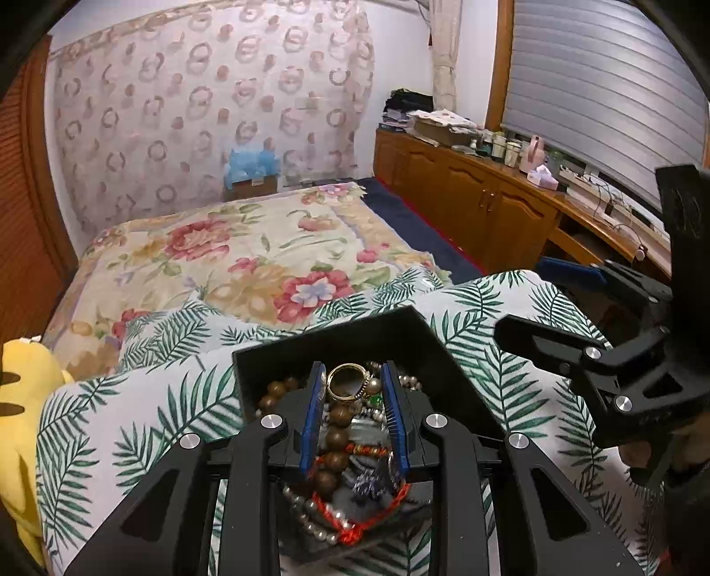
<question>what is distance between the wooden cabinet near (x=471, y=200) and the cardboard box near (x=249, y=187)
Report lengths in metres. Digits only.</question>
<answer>1.305</answer>
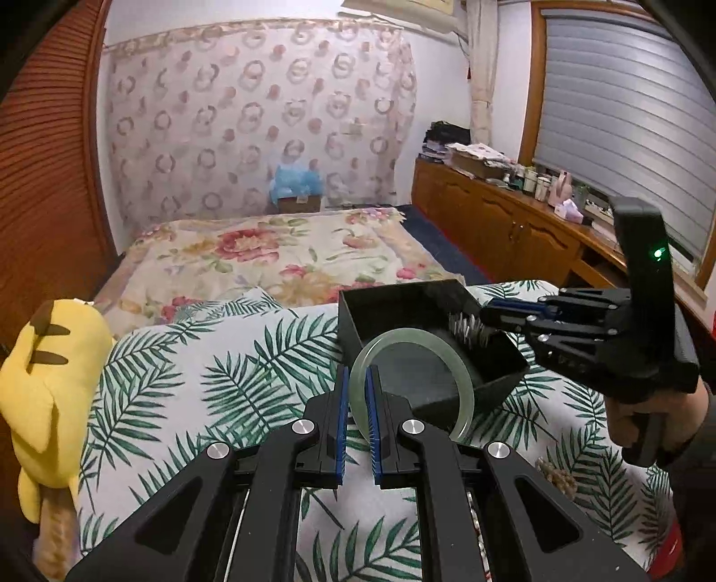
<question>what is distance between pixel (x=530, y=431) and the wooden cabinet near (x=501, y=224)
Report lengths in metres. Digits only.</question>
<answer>1.483</answer>
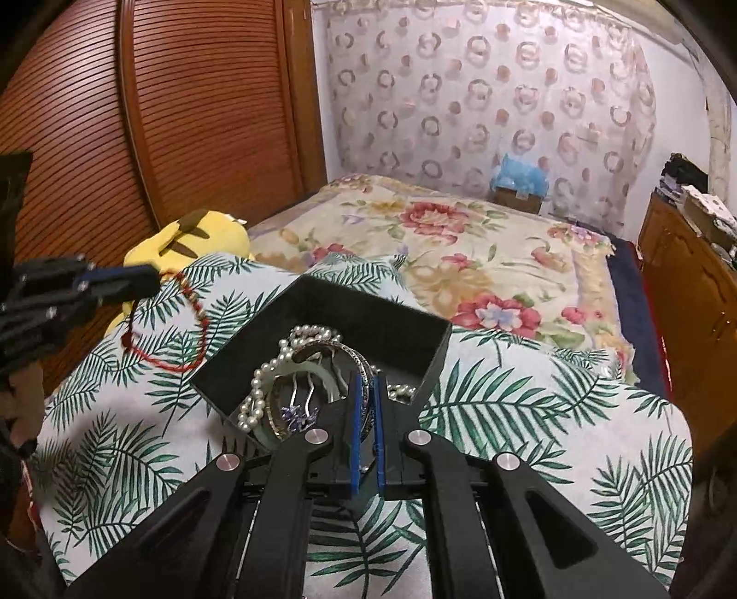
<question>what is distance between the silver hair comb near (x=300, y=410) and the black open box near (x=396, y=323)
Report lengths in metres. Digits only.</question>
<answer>0.092</answer>
